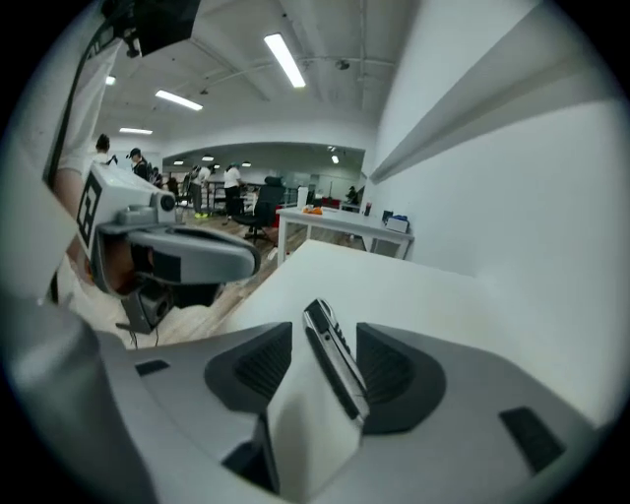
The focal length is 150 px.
camera depth of the spot at pixel (357, 243) (m) = 2.91
the spot at pixel (317, 338) depth value (m) = 0.14
the spot at pixel (240, 289) camera range (m) = 1.24
